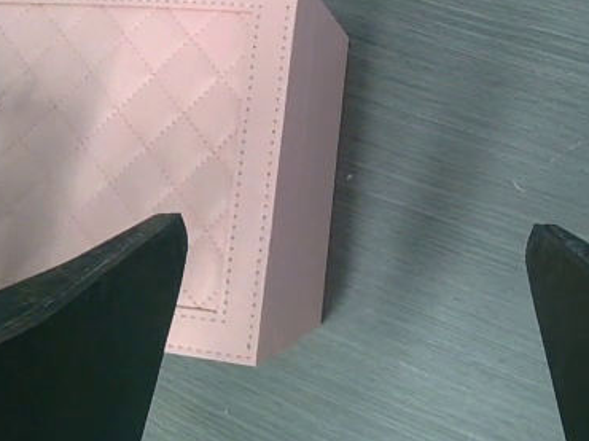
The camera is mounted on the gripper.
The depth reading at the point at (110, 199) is 11 inches.
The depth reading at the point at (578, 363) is 4 inches.
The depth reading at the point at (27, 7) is 12 inches.
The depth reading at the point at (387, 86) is 14 inches.
